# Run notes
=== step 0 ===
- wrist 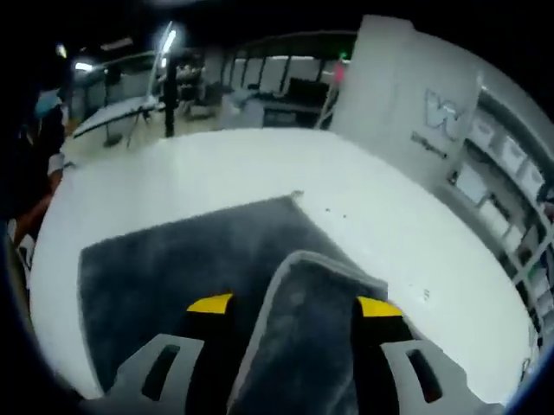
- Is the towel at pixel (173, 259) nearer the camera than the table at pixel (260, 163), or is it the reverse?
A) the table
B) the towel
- B
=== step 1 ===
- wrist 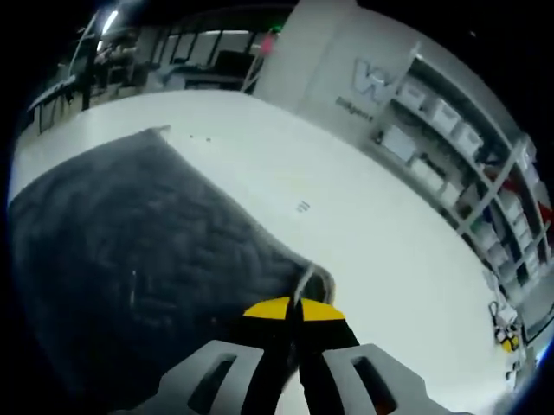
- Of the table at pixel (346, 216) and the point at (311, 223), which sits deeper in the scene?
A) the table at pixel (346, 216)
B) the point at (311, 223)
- A
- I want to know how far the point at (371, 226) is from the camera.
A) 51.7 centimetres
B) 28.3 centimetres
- B
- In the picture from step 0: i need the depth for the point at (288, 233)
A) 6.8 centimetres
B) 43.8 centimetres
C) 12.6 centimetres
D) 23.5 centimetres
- D
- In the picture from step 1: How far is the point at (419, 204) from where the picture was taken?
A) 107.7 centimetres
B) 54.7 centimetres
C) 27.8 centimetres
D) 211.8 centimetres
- B
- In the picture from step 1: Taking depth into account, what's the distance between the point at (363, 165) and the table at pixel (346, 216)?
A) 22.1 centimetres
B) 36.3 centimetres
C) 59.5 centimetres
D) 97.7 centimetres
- B
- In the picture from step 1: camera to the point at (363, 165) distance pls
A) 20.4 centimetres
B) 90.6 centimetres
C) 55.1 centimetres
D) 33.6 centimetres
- C
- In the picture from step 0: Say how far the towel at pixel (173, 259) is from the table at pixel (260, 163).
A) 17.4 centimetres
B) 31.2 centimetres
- B
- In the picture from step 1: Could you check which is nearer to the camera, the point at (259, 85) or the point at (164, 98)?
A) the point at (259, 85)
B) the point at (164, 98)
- B
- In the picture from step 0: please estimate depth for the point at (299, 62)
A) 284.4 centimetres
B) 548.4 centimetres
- A
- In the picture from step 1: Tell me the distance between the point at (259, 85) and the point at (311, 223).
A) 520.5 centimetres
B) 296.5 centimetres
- B
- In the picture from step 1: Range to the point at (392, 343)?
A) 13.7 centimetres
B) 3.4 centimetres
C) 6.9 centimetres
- A
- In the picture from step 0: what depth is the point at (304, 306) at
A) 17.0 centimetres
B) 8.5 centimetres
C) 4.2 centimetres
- A
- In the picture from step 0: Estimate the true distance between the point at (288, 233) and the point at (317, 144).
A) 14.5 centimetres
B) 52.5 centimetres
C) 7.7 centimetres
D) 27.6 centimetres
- B
